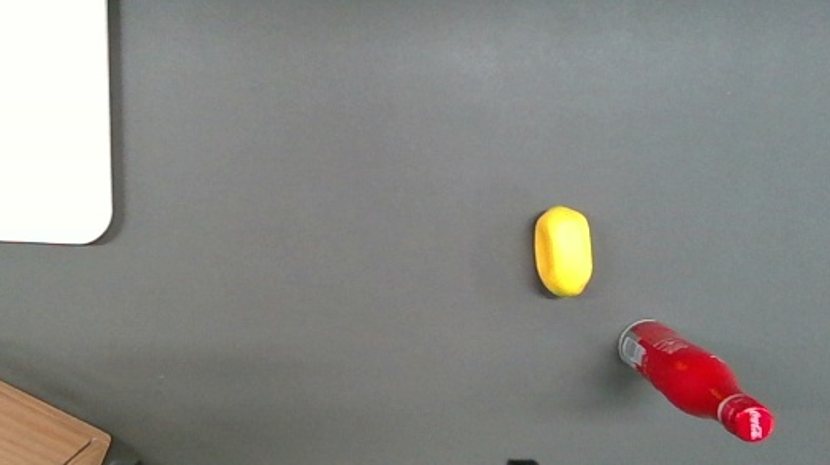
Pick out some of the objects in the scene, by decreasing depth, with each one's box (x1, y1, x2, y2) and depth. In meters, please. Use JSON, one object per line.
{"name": "yellow soap bar", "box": [535, 206, 592, 297], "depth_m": 0.527}
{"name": "red bottle", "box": [618, 319, 775, 443], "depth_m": 0.457}

